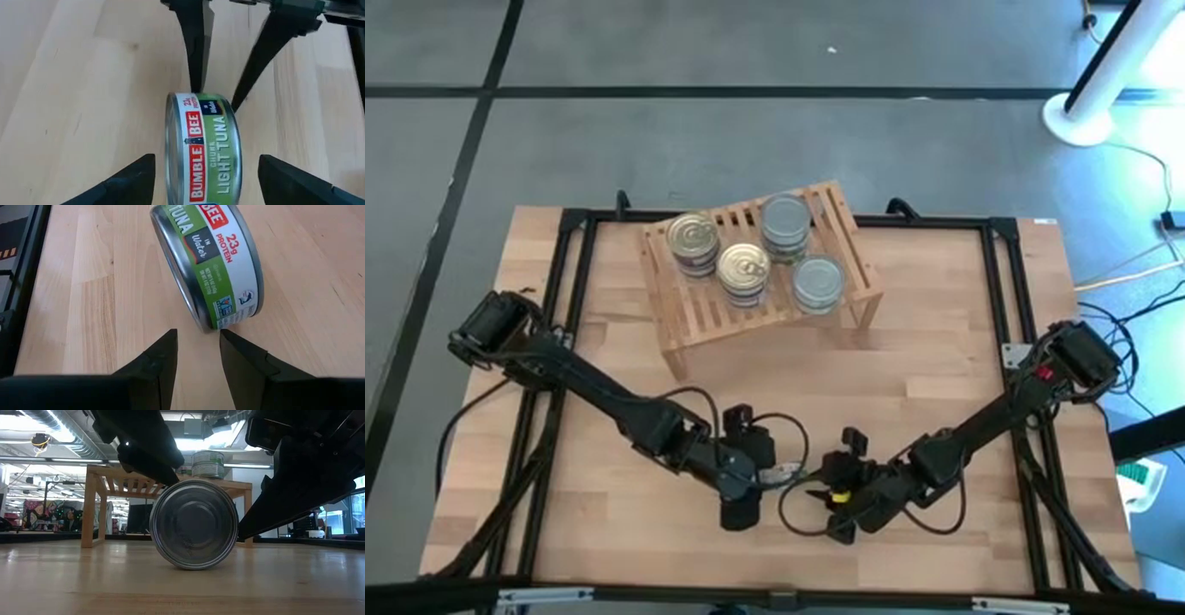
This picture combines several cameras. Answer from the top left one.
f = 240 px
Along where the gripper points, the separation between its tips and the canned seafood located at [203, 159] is 1.4 cm.
